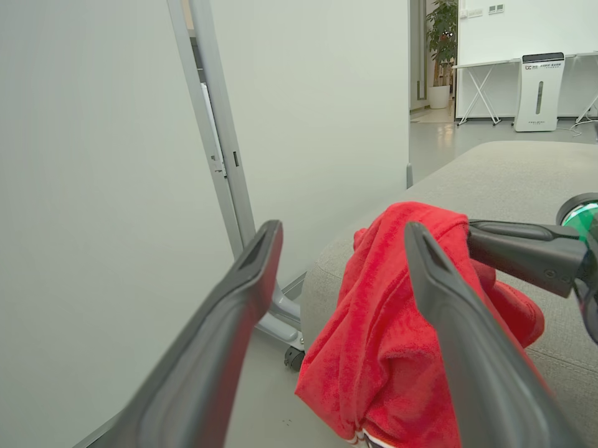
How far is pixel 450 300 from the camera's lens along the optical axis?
0.226 feet

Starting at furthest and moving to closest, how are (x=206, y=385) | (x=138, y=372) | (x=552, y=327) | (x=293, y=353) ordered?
(x=293, y=353) → (x=138, y=372) → (x=552, y=327) → (x=206, y=385)

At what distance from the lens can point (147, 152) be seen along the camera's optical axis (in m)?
0.584

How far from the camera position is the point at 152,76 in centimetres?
56.3

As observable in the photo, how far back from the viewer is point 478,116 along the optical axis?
3.475 meters

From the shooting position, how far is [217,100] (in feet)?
2.171

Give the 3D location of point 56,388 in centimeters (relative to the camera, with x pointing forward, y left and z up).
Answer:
(53.8, 40.0, -27.3)

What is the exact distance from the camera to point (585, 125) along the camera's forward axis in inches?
102.81

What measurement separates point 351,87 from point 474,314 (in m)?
1.041

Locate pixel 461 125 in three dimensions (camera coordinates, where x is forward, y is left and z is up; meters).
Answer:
(3.517, -1.990, 1.213)

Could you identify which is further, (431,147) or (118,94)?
(431,147)

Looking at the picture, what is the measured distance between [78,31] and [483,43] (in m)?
3.914

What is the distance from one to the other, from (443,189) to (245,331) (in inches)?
27.33

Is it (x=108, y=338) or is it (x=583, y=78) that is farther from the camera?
(x=583, y=78)

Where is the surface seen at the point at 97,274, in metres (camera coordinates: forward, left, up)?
(0.557, 0.341, -0.085)

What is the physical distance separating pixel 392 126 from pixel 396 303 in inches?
47.71

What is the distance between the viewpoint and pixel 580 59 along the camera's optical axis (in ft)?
8.225

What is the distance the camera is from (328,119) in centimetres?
92.4

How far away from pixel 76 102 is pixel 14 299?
0.308 meters

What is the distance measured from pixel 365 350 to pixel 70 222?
0.538 m

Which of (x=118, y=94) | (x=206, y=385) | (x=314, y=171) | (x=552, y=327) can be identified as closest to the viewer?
(x=206, y=385)

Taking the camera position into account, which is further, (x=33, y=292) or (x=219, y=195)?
(x=219, y=195)

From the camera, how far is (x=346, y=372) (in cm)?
17.2
